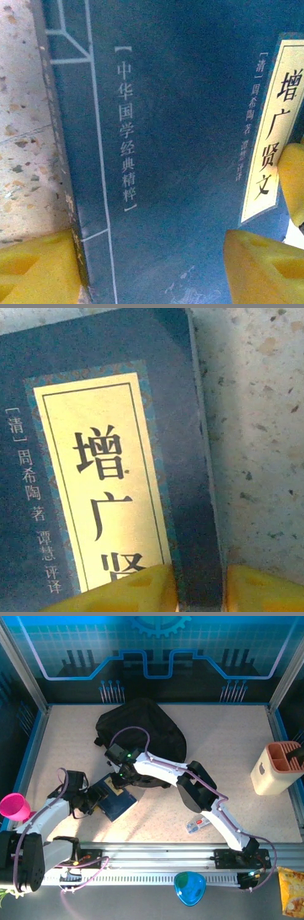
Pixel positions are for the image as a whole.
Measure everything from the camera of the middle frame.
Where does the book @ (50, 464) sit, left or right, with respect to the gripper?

left

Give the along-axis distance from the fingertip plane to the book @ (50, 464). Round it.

1 cm

